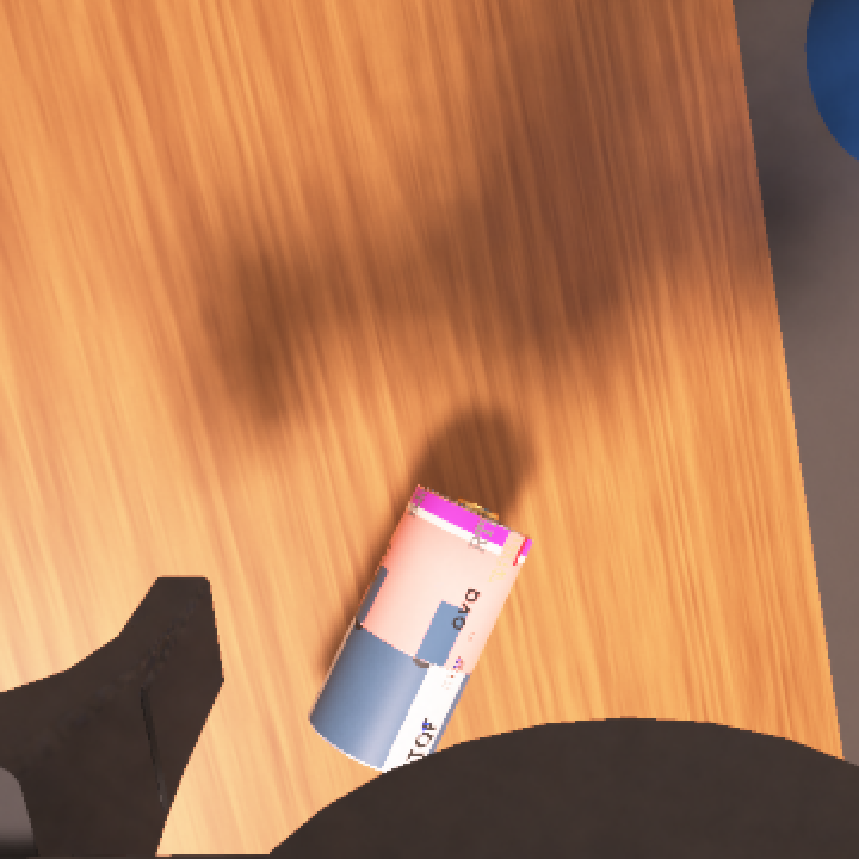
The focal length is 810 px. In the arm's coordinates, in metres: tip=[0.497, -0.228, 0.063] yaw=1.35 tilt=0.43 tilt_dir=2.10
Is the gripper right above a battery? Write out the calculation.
Battery: pixel (418, 631)
Spot straight below the gripper: (465, 567)
Offset right in the picture ≈ -0.009 m
Offset up in the picture ≈ -0.011 m
Picture right, in the arm's axes = (cos(yaw), sin(yaw)) = (cos(1.35), sin(1.35)) = (0.219, 0.976)
Picture up, in the arm's axes = (-sin(yaw), cos(yaw)) = (-0.976, 0.219)
Move = offset right * picture right + offset up * picture up = -0.009 * (0.219, 0.976) + (-0.011) * (-0.976, 0.219) = (0.009, -0.011) m
New position = tip + move = (0.497, -0.228) + (0.009, -0.011) = (0.506, -0.239) m
Distance to move = sqrt(0.009^2 + (-0.011)^2) = 0.014 m
Lined up (within 0.02 m)? 0.014 < 0.02, so yes
